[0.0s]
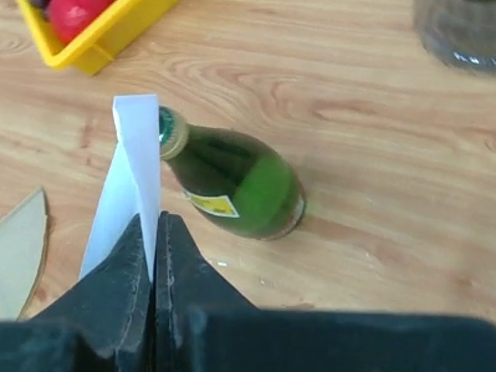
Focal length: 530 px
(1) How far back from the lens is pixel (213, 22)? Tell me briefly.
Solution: Pixel (213, 22) sits about 51.9 cm away.
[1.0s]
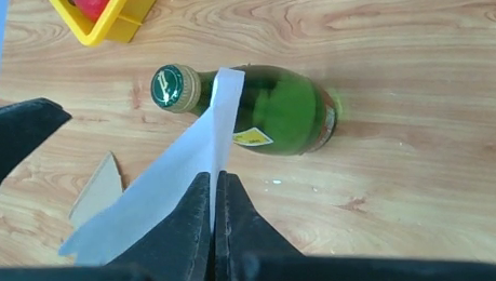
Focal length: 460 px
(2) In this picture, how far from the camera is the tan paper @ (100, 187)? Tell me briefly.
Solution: Around 55.8 cm.
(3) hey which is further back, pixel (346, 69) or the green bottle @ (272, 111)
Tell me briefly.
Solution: That would be pixel (346, 69).
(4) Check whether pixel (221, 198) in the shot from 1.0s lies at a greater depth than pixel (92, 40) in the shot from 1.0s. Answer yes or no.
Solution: No
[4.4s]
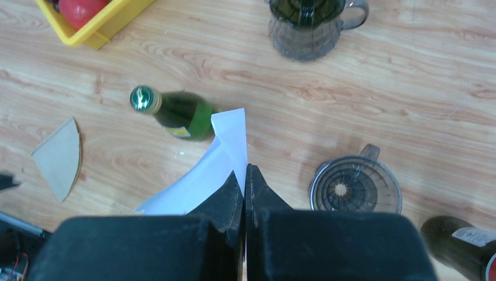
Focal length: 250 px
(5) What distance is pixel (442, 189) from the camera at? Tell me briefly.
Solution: Its depth is about 35.7 cm.
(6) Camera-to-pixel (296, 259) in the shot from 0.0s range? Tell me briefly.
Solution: Pixel (296, 259) in the shot from 0.0s sits about 43.0 cm away.
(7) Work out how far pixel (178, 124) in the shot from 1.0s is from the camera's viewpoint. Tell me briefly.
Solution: I'd say 50.1 cm.
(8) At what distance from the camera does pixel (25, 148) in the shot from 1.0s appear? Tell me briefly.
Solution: Pixel (25, 148) in the shot from 1.0s sits about 19.4 cm away.
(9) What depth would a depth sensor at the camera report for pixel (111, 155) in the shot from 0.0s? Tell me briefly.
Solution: Looks like 52.3 cm.
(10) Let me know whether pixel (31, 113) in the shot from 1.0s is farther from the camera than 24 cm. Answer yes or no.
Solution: No
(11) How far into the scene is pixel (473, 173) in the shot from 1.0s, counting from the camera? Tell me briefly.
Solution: Depth: 34.8 cm.
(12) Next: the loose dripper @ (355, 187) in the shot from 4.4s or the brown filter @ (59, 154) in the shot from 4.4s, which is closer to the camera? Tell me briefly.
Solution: the loose dripper
